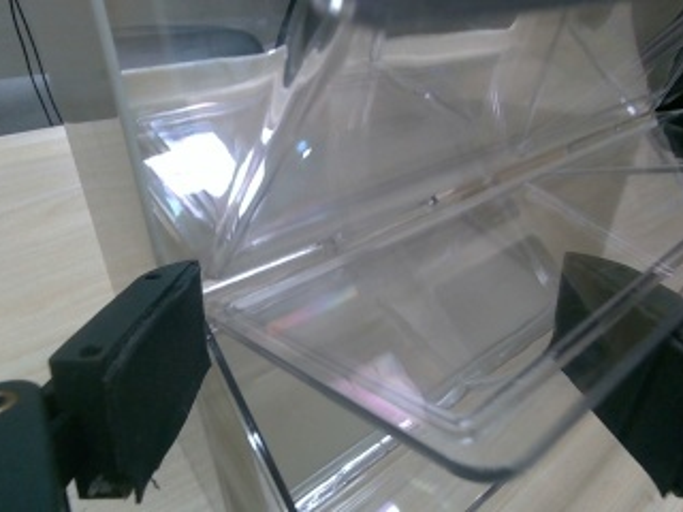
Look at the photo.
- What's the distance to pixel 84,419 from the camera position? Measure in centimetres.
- 6.4 centimetres
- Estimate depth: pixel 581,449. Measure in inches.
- 9.2 inches
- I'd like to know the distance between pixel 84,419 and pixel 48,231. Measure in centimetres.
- 27.4 centimetres
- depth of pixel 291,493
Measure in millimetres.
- 199 millimetres
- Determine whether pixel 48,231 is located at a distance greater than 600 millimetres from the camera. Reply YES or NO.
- NO
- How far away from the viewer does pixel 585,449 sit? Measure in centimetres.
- 23.4 centimetres
